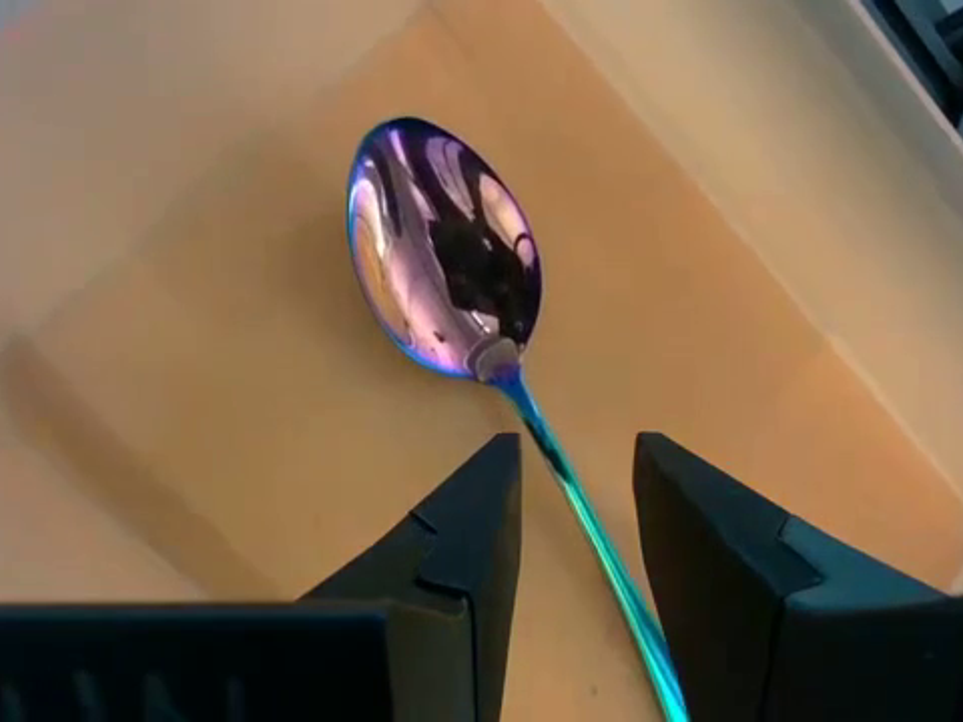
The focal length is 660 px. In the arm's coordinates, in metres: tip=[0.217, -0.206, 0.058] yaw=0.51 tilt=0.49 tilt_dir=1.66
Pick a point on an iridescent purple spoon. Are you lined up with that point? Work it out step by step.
Iridescent purple spoon: at (448, 245)
Spot straight below the gripper: (516, 449)
Error right in the image: about -0.022 m
Error up in the image: about 0.045 m
Image right, in the arm's axes = (cos(yaw), sin(yaw)) = (cos(0.51), sin(0.51)) = (0.873, 0.488)
Image up, in the arm's axes = (-sin(yaw), cos(yaw)) = (-0.488, 0.873)
Move = error right * image right + error up * image up = -0.022 * (0.873, 0.488) + 0.045 * (-0.488, 0.873) = (-0.041, 0.029) m
New position = tip + move = (0.217, -0.206) + (-0.041, 0.029) = (0.176, -0.177) m
Distance to move = sqrt((-0.041)^2 + 0.029^2) = 0.050 m
Lined up (within 0.02 m)? 0.050 >= 0.02, so no
